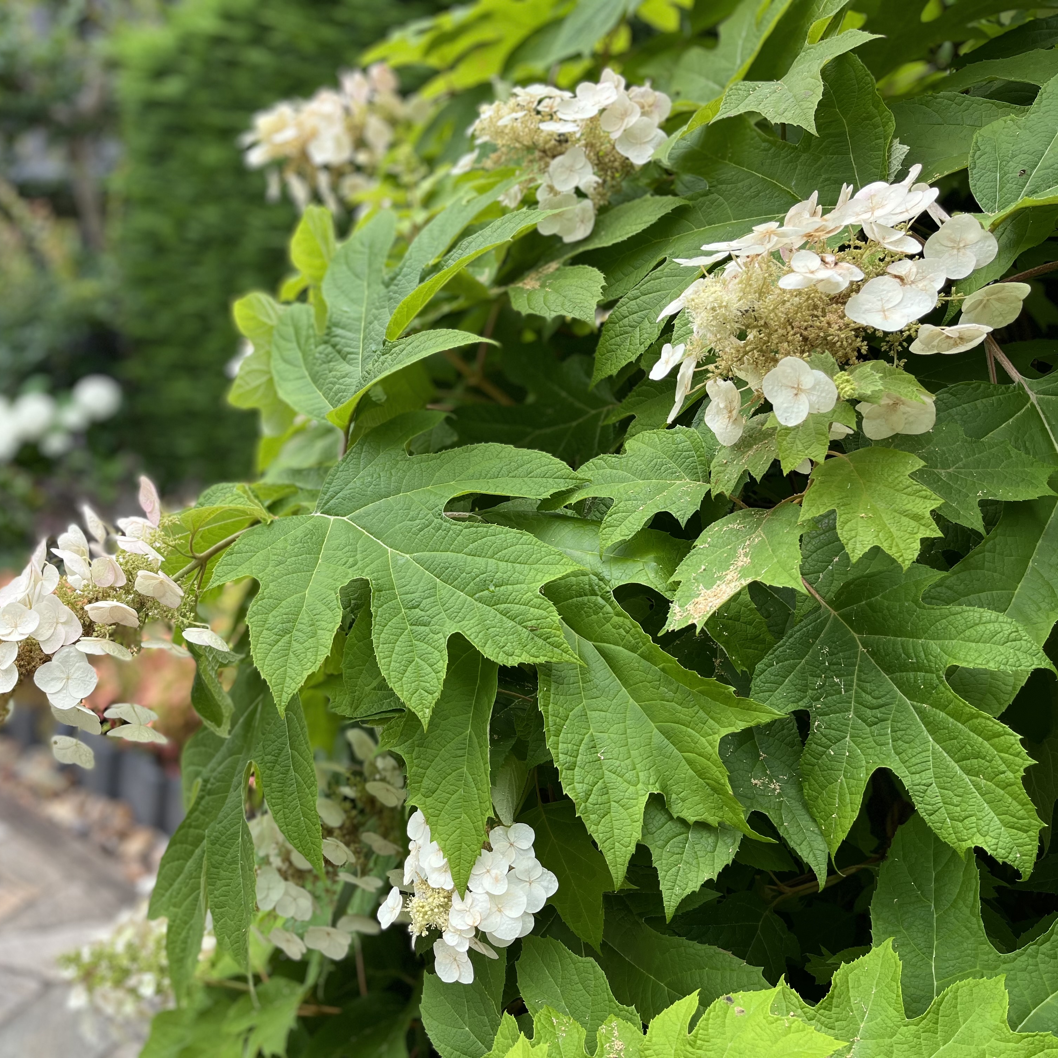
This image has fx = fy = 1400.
Q: Which has the lower depth value, pixel 561,219 or pixel 971,248? Answer in a sentence.
A: The nearer one is pixel 971,248.
Q: Which is the closer of the two, pixel 425,41 or pixel 662,677? Answer in a sentence.
A: Pixel 662,677 is closer to the camera.
Q: What's the depth of the green lobed leaf located at 404,563 in this frame? A rough figure will do. Answer in a sentence.
A: The camera is 656 millimeters from the green lobed leaf located at 404,563.
